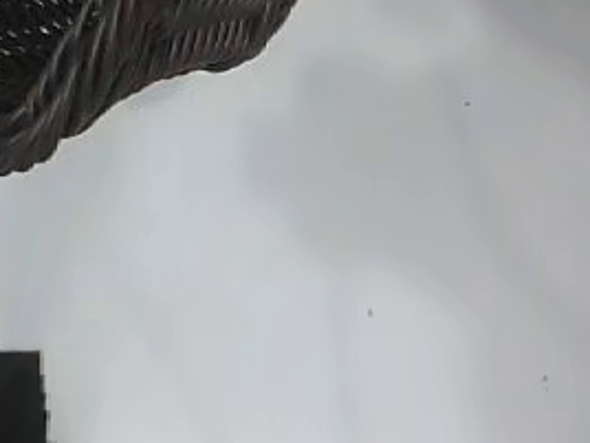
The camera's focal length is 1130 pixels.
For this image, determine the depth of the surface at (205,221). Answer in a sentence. The surface at (205,221) sits 15.0 inches from the camera.
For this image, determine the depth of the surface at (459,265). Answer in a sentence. The surface at (459,265) sits 12.7 inches from the camera.
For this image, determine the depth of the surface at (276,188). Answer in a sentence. The surface at (276,188) sits 14.4 inches from the camera.
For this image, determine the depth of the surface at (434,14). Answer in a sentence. The surface at (434,14) sits 13.1 inches from the camera.
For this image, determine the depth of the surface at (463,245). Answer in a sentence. The surface at (463,245) sits 12.7 inches from the camera.
